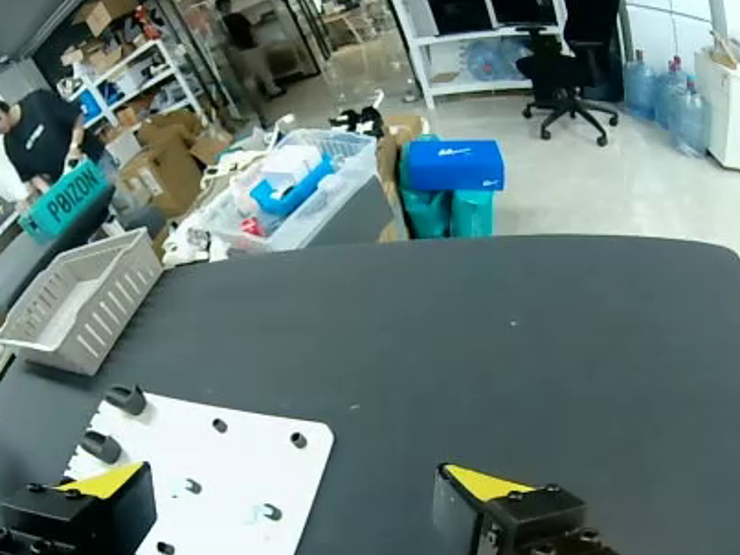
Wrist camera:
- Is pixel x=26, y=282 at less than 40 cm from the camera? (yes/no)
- no
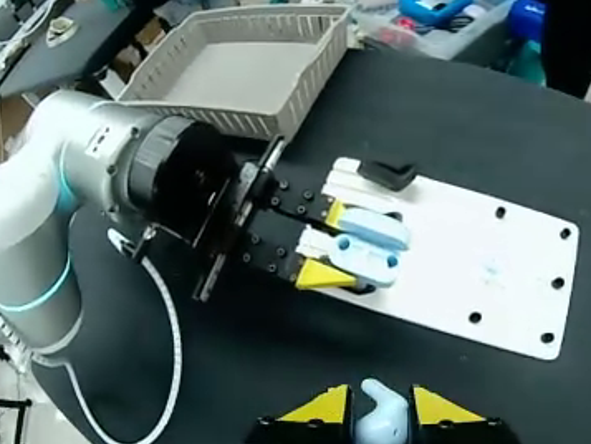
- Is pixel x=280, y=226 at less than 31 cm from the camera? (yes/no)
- no
